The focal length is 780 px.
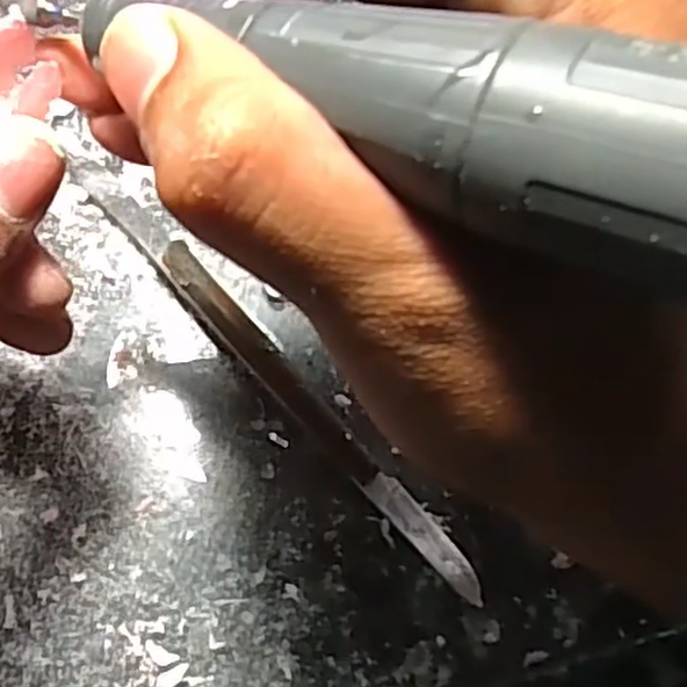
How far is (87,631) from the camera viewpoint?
0.652 ft

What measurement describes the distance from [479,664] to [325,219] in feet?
0.52

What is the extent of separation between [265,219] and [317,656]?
14.6 centimetres

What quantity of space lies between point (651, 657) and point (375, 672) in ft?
0.24

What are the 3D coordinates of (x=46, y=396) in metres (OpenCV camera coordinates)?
(-0.085, 0.015, 0.217)

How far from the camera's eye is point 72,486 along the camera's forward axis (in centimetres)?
21.0

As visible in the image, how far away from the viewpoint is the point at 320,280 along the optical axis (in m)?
0.10

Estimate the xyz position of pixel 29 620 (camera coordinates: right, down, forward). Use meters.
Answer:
(-0.081, 0.070, 0.197)

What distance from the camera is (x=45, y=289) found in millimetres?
136

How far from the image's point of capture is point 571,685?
8.40 inches

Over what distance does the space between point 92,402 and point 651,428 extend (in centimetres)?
15.2

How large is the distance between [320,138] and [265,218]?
0.039 ft

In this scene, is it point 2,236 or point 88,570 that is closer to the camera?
point 2,236

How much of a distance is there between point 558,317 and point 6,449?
16.3cm

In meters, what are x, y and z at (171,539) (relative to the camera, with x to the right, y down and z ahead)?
(-0.047, 0.052, 0.209)

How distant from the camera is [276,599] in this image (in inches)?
8.19

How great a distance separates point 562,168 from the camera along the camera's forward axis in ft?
0.27

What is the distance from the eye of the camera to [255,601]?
20.7 centimetres

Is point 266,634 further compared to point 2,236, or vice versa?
point 266,634

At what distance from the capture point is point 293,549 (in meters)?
0.21
